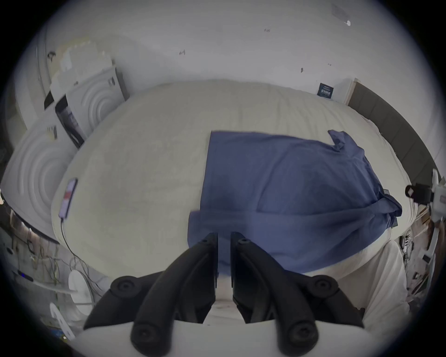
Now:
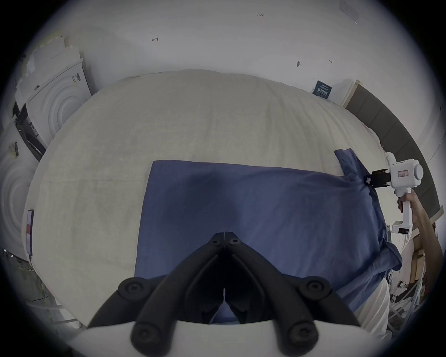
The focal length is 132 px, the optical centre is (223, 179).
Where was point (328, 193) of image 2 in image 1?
[322, 152]
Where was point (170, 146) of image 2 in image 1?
[219, 124]
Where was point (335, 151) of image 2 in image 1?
[328, 130]
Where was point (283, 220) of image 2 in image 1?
[291, 159]
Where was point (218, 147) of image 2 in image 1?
[248, 125]
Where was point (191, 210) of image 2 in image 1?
[239, 151]
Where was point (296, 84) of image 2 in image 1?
[301, 87]
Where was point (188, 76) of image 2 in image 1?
[215, 84]
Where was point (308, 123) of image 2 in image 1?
[308, 115]
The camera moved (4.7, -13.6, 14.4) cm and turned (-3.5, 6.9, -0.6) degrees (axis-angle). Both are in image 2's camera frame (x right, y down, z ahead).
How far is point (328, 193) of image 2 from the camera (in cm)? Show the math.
Match in image 1: (322, 152)
Lens distortion: too large to triangulate
Estimated depth ≈ 22.6 cm
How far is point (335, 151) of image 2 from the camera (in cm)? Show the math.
Match in image 1: (328, 130)
Lens distortion: too large to triangulate
Estimated depth ≈ 30.4 cm
